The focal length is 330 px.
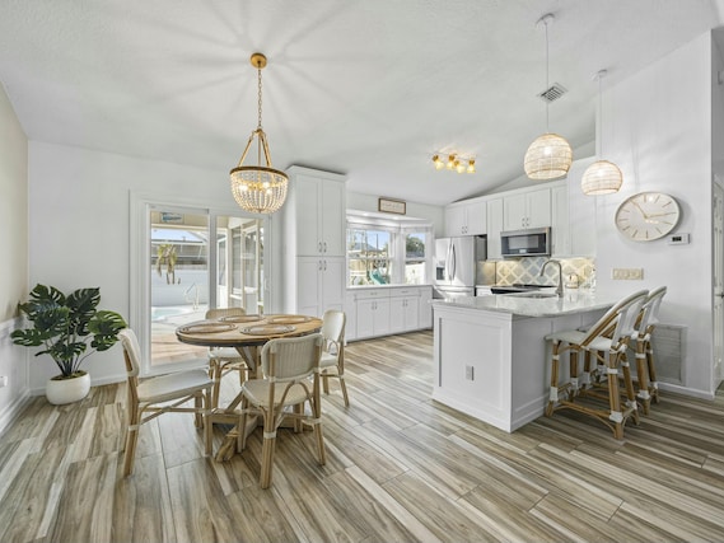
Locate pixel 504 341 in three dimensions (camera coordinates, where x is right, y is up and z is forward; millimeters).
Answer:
(1053, -517, 2433)

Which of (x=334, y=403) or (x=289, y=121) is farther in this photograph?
(x=289, y=121)

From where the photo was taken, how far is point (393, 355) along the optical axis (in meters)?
4.57

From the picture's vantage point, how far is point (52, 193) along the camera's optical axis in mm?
3342

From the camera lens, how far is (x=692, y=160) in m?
3.01

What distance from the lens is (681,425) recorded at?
2.49 m

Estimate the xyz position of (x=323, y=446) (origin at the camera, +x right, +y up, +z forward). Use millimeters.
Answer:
(-245, -1129, 2130)

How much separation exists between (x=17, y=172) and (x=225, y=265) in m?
2.09

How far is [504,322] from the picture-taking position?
7.95ft

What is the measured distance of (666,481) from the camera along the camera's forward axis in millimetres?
1843

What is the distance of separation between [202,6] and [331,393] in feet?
10.4

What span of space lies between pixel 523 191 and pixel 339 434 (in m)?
4.68

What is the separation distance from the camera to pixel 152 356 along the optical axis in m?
4.00

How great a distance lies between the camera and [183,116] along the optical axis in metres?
3.24

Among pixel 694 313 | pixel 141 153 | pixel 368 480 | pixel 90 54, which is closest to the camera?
pixel 368 480

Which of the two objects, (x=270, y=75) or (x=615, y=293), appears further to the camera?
(x=615, y=293)

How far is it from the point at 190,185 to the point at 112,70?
1588 mm

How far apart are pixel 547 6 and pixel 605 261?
251 centimetres

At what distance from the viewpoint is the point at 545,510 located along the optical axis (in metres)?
1.64

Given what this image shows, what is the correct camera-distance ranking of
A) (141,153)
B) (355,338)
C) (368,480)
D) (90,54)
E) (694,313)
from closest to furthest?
(368,480) < (90,54) < (694,313) < (141,153) < (355,338)

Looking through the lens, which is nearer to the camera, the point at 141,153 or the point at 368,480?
the point at 368,480

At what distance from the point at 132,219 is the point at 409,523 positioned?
3.91m

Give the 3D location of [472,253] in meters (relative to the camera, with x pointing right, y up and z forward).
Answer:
(1.96, 0.32, 5.84)
